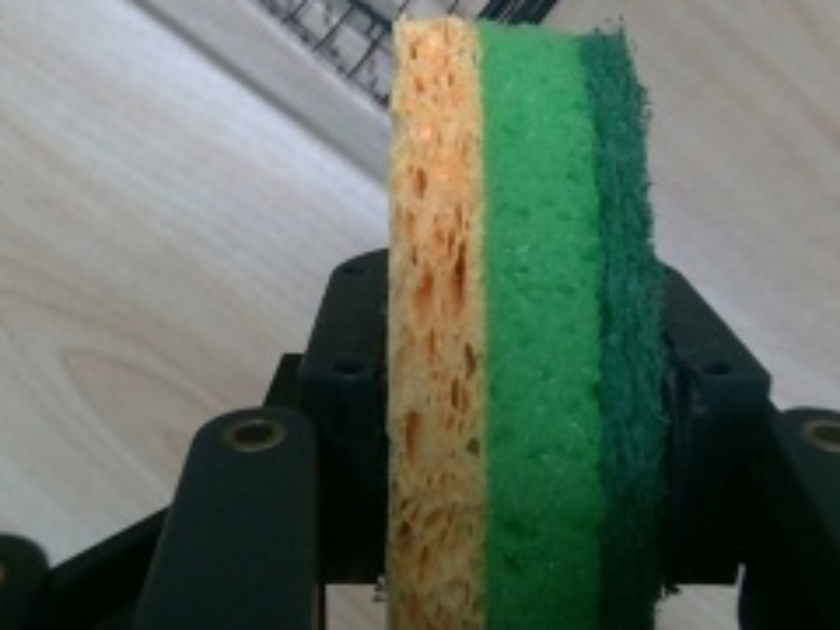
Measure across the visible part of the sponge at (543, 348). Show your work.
Physical span: about 2.5 cm
Opposite edges: (389, 347), (658, 350)
Span in the image = sqrt((658 - 389)^2 + (350 - 347)^2) = 269 px
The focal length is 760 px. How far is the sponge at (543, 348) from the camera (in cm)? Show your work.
Distance from the camera = focal length * physical span / span in the image = 760 * 2.5 / 269 = 7.1 cm
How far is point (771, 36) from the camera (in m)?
0.239
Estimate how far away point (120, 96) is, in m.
0.232
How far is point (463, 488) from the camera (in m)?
0.069
